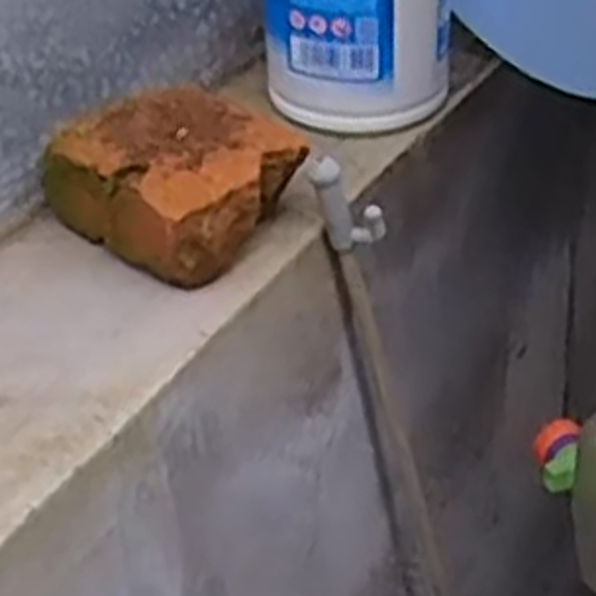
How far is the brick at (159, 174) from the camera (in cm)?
61.3
